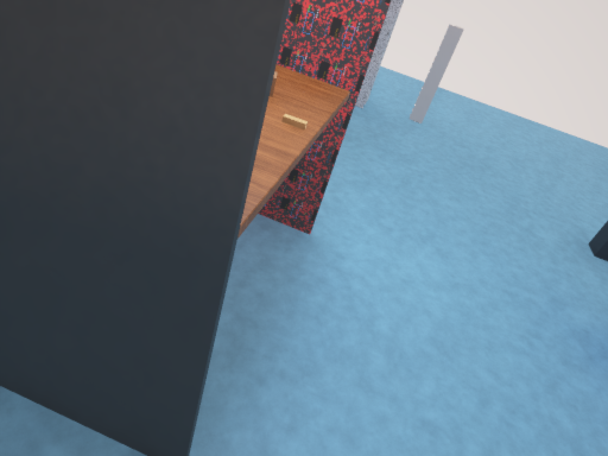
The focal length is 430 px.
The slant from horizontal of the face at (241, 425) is 0°.
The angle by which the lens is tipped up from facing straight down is 55°.
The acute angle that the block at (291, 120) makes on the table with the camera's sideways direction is 15°.
